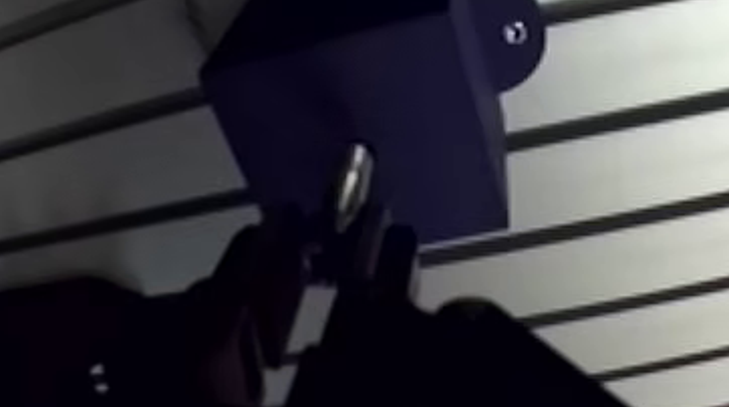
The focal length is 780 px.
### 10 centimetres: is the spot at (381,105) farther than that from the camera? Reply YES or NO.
YES

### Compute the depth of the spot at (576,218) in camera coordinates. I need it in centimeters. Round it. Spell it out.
Thirty-two centimetres

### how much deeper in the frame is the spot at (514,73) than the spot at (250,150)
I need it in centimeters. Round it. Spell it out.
Four centimetres

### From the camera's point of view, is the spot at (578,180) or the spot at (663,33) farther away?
The spot at (578,180)

